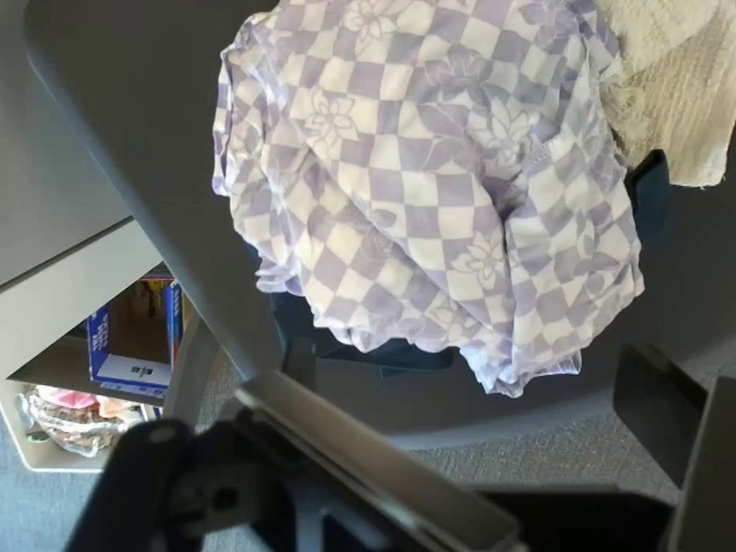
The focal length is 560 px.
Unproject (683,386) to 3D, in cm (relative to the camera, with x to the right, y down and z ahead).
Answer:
(7.3, 2.6, 13.2)

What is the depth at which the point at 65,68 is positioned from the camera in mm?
408

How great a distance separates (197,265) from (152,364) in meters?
0.830

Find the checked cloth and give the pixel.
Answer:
(434, 175)

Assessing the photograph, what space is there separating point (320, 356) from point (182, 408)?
0.116 m

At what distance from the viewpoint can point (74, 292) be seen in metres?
0.707

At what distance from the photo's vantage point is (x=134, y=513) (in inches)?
3.24

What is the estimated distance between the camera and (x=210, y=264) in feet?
1.446

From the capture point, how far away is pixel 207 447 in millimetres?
108

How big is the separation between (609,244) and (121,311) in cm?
114.6

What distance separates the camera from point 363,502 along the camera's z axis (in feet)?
0.270

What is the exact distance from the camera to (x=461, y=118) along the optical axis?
10.44 inches

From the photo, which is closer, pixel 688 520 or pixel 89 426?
pixel 688 520

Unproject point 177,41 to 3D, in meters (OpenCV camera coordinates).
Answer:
(-0.131, -0.162, 0.386)

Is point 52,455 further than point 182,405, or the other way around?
point 52,455

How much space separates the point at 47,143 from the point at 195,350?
0.974 feet

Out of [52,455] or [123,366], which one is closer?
[123,366]

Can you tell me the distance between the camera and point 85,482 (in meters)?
1.675
